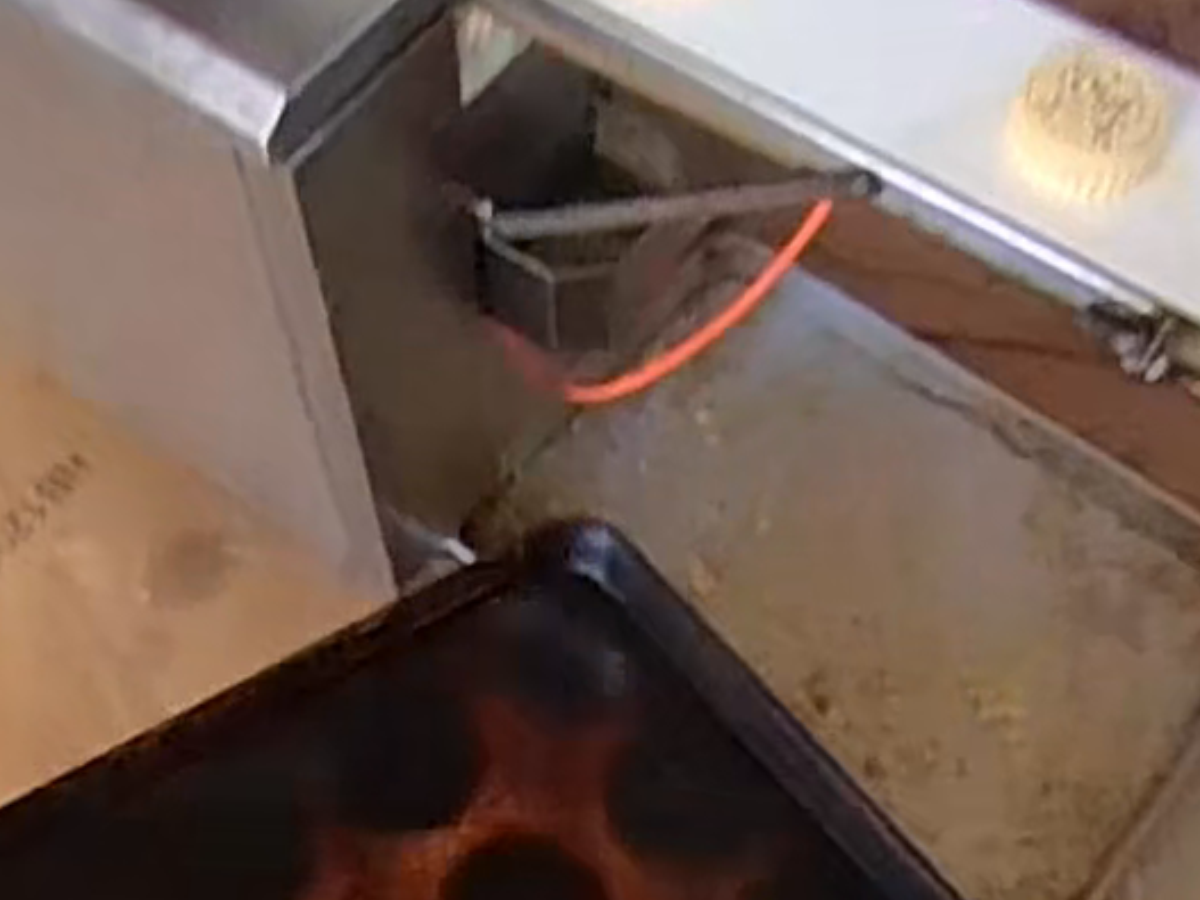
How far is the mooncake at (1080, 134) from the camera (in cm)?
75.0
